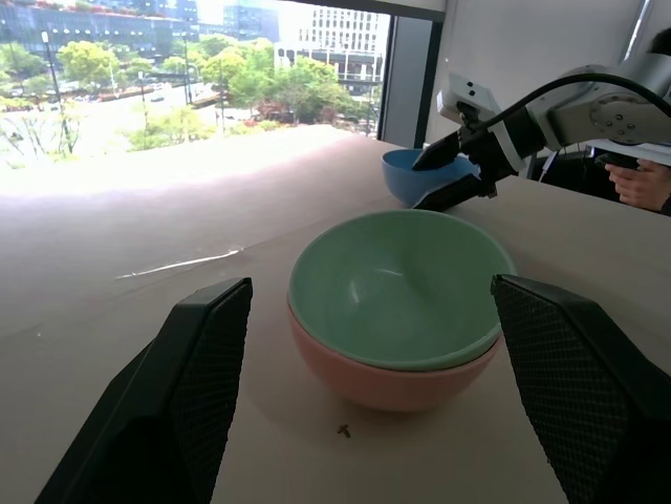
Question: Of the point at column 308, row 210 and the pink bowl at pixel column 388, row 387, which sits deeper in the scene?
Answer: the point at column 308, row 210

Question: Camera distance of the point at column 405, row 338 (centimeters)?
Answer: approx. 25.7 cm

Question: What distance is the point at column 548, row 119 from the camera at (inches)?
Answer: approx. 14.2 in

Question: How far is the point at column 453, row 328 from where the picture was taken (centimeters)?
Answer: approx. 25.2 cm

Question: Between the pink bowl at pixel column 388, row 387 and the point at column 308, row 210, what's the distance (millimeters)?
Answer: approx. 314 mm

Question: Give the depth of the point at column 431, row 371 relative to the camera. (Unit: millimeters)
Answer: approx. 187 mm

